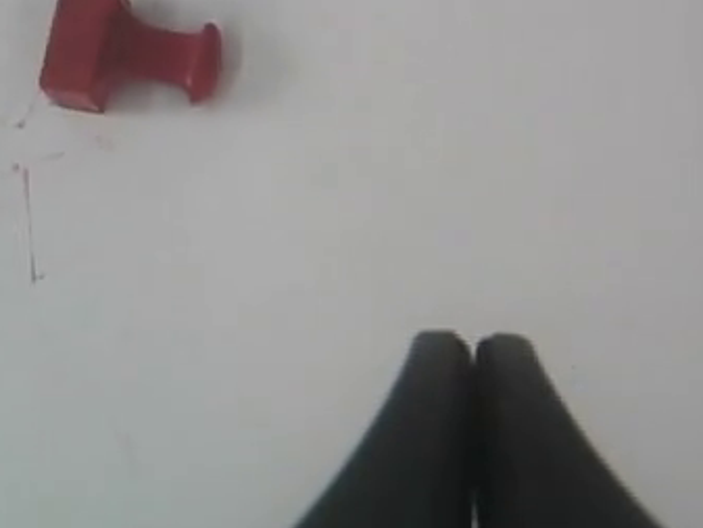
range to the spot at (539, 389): 10.4 centimetres.
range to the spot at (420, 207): 33.9 centimetres.
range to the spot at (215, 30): 35.5 centimetres.
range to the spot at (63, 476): 33.7 centimetres.
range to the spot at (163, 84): 35.2 centimetres.
